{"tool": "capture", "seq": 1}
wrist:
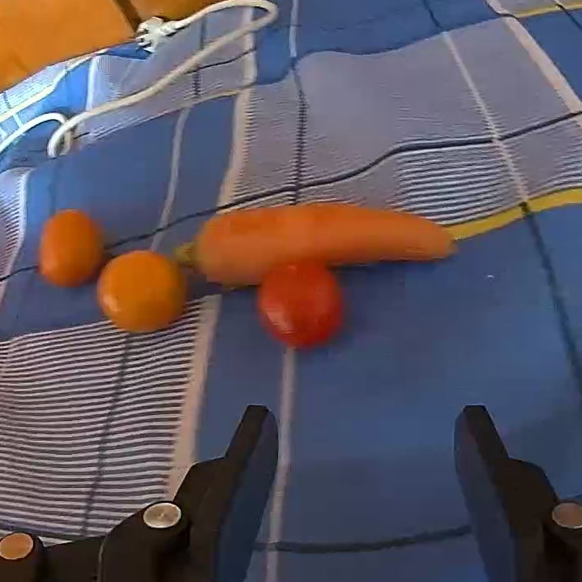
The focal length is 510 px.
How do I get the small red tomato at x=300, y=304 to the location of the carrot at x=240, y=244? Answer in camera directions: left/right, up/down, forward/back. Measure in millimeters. 25 millimetres to the left / 21 millimetres up / 20 millimetres forward.
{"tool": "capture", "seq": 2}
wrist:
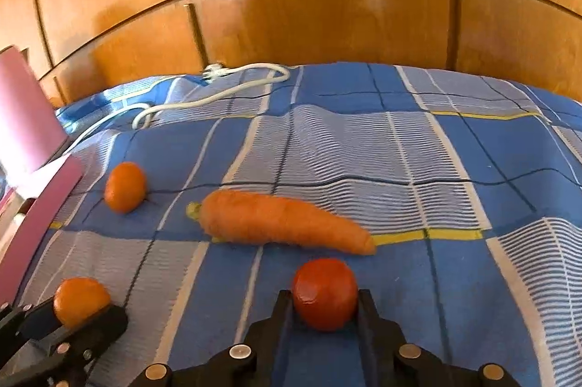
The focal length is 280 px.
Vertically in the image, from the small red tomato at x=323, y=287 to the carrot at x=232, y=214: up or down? Up.
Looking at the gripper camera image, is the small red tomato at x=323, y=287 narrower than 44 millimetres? Yes.
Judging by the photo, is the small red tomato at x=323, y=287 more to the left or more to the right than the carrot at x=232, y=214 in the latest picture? Right.
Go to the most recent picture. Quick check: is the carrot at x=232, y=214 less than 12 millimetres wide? No.
